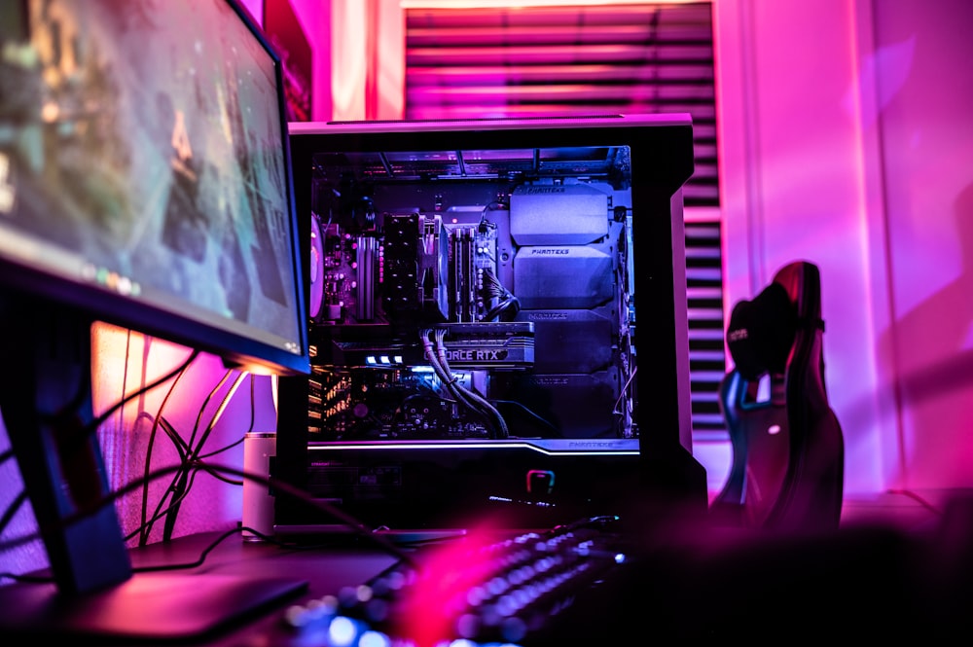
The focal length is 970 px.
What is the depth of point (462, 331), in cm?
244.0
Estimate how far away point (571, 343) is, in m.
2.511
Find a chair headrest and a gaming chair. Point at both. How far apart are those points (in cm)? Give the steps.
Chair headrest: at (774, 320), depth ≈ 240.8 cm
Gaming chair: at (780, 413), depth ≈ 243.1 cm
Offset across the image ≈ 23.4 cm
Depth offset = 243.1 − 240.8 = 2.3 cm
Distance = √(offset across the image² + depth offset²) = √(23.4² + 2.3²) = 23.5 cm
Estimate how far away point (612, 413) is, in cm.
248.1
